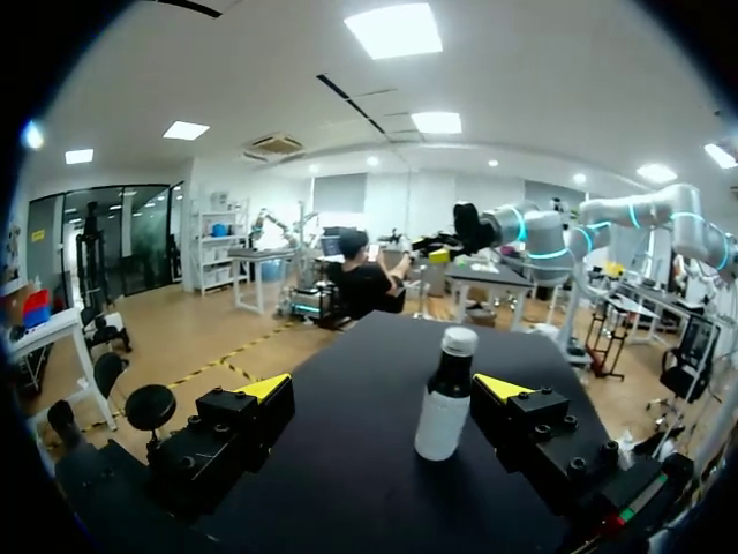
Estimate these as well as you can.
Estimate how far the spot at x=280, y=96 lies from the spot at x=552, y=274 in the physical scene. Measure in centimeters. 287.6
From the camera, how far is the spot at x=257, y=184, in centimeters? 442.8
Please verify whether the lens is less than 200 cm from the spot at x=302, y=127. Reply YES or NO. NO
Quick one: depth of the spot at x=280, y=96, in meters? 1.907
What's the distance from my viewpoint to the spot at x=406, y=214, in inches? 188.2
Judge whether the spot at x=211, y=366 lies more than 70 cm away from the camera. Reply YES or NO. YES
